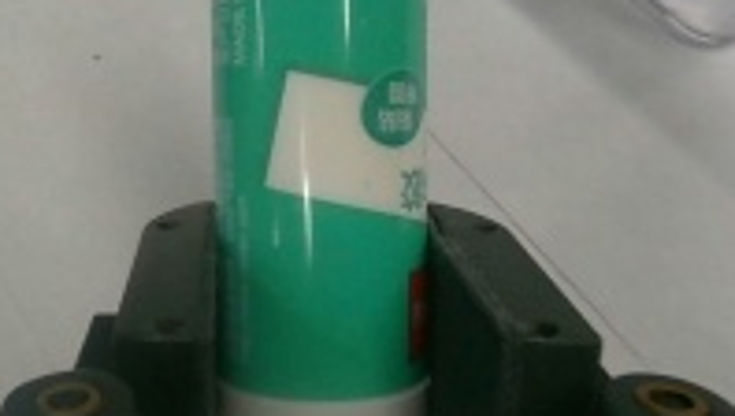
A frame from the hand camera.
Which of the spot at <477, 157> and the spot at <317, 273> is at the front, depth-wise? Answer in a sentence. The spot at <317, 273> is nearer.
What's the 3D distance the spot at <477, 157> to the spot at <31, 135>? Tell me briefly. Around 4 in.
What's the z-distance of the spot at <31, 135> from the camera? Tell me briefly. Close to 7 in.
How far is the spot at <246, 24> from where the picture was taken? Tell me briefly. Estimated at 3 in.
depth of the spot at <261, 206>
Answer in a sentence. It's 3 in away.
